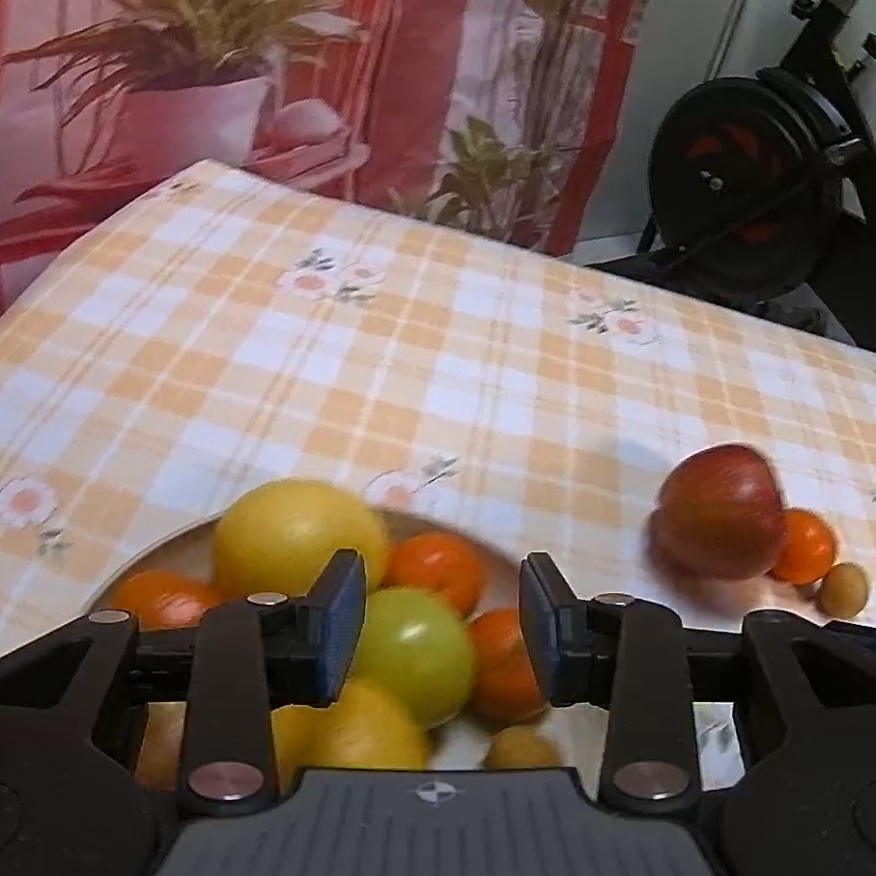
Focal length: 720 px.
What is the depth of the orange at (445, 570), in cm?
25.7
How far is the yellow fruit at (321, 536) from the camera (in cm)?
24.3
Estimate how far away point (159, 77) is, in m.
0.513
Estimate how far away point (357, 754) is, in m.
0.164
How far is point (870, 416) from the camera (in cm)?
45.1
